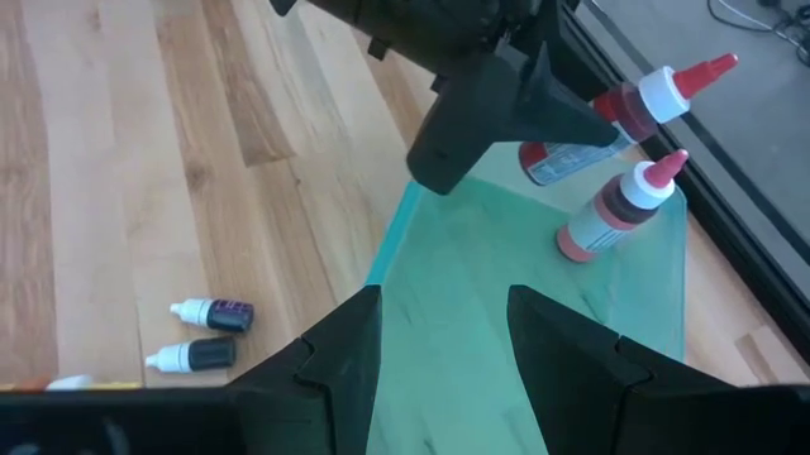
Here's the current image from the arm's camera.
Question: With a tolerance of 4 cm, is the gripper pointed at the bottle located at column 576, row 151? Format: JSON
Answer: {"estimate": false}

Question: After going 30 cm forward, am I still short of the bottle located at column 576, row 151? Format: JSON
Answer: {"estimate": false}

